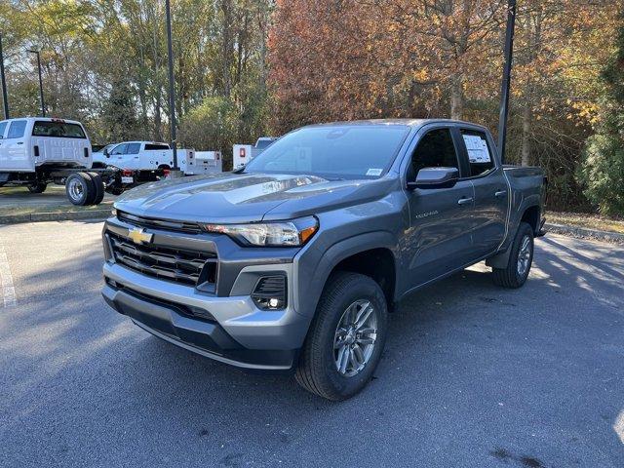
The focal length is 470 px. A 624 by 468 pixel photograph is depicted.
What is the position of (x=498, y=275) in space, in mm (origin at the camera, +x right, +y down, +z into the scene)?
(2210, 491, 5613)

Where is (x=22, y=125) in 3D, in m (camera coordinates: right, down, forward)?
(-8.27, -3.11, 13.57)

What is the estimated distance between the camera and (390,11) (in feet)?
34.5

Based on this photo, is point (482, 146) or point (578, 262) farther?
point (578, 262)

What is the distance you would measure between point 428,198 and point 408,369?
1.34 m

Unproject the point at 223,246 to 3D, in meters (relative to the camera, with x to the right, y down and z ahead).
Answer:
(-0.49, 0.07, 2.64)

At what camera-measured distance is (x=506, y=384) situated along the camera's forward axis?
11.2 feet

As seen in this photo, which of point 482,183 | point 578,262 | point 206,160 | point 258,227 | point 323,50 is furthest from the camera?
point 206,160

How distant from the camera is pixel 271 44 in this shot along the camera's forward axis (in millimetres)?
17922

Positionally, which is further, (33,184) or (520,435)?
(33,184)

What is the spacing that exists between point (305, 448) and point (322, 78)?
495 inches

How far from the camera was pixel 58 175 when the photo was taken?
14.2m

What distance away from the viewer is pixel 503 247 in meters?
5.25

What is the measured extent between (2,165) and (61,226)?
6.18 meters

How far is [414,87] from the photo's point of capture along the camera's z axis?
47.9ft

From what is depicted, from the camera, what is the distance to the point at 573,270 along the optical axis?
6758 millimetres

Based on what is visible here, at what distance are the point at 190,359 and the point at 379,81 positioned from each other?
9530 mm

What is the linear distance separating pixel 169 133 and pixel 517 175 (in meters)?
29.1

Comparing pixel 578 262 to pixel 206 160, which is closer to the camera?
pixel 578 262

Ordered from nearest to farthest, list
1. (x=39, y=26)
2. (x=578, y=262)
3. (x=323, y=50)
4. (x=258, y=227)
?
(x=258, y=227) → (x=578, y=262) → (x=323, y=50) → (x=39, y=26)

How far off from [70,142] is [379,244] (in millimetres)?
13653

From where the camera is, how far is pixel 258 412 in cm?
303

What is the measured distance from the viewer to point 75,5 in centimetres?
3259
